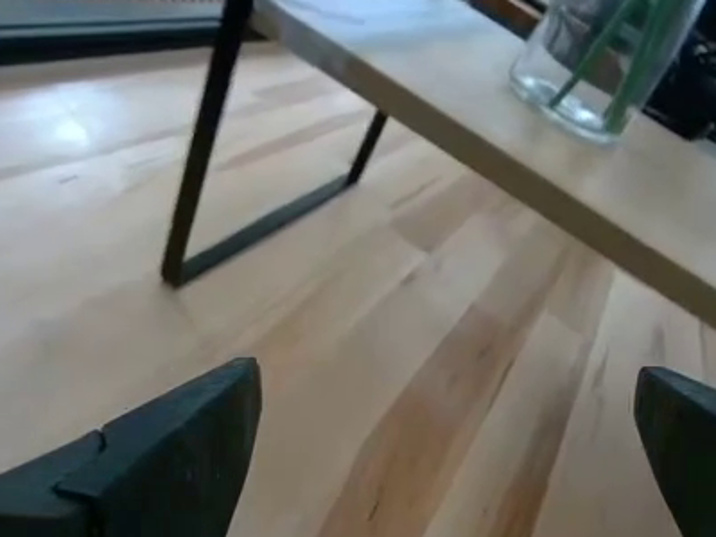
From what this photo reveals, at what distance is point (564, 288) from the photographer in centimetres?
45.5

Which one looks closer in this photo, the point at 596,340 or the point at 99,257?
the point at 99,257

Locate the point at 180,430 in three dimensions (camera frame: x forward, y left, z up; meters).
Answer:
(0.077, 0.023, -0.021)

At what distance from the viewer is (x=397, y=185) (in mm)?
476

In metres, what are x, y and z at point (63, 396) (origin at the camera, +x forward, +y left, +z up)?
(0.234, 0.115, -0.050)

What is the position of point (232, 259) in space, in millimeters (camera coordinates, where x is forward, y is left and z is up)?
(332, 69, 5)

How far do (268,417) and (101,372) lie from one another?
72 millimetres

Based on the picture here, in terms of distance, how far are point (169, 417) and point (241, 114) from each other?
414mm

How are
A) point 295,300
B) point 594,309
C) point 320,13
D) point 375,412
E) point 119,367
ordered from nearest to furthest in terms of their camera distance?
point 320,13 → point 119,367 → point 375,412 → point 295,300 → point 594,309

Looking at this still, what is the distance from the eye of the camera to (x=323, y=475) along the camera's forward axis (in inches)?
9.76

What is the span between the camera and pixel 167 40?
1.645ft

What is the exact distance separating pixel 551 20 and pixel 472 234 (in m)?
0.234

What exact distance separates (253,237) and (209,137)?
0.370ft

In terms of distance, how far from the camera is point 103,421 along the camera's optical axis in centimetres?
23.2

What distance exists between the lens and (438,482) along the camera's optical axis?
0.875 ft

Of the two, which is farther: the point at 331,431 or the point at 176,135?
the point at 176,135

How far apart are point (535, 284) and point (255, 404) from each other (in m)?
0.371

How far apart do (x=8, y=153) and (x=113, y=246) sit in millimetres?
86

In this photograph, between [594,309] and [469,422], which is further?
[594,309]

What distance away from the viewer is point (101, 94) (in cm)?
40.9

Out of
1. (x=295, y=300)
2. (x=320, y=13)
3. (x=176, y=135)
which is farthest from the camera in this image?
(x=176, y=135)

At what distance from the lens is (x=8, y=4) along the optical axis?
226.5 cm

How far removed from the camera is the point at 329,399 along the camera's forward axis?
0.922 feet
